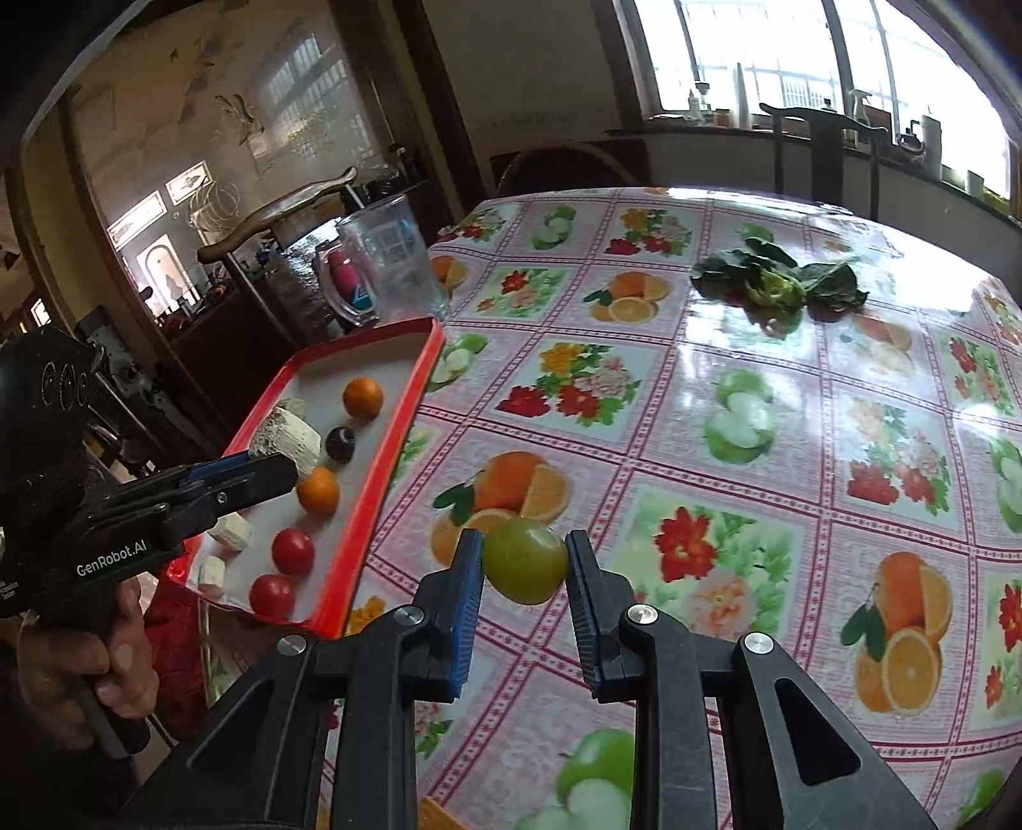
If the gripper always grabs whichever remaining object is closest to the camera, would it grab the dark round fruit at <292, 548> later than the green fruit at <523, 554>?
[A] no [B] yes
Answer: B
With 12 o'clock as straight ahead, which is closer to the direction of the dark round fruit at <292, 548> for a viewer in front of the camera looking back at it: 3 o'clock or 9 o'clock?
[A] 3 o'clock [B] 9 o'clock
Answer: A
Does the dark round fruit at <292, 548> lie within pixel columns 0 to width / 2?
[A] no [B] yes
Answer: B
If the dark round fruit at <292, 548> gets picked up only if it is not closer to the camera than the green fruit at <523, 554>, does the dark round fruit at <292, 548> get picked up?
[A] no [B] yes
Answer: B
